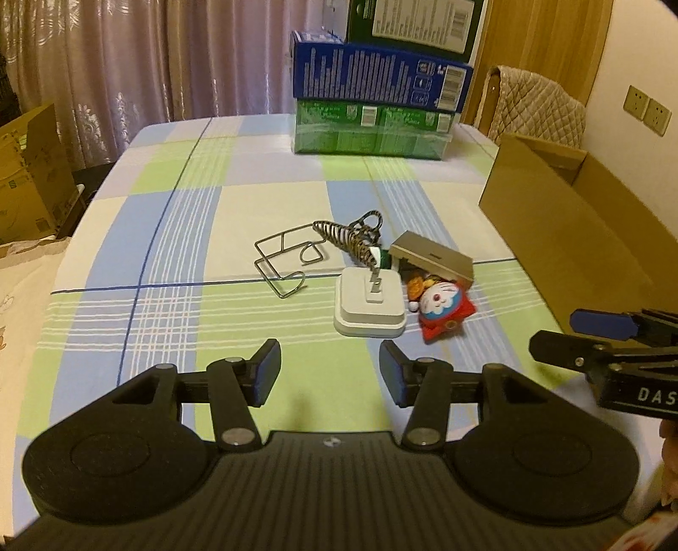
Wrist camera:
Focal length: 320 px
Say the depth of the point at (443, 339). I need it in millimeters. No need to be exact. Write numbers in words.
two hundred seventy-nine millimetres
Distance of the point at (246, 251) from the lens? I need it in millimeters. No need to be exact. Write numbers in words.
three hundred thirty-two millimetres
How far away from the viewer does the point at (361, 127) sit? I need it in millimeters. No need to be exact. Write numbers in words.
four hundred fifty-nine millimetres
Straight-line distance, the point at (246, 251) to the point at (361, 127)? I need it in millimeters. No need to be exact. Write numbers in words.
two hundred seventy-five millimetres
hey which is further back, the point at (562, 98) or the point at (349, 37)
the point at (562, 98)
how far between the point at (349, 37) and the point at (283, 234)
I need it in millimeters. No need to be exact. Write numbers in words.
two hundred ninety-five millimetres
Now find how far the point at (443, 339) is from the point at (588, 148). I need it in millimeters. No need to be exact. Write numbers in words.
nine hundred seventy-nine millimetres
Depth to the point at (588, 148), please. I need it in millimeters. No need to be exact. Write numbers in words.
seven hundred twenty-six millimetres
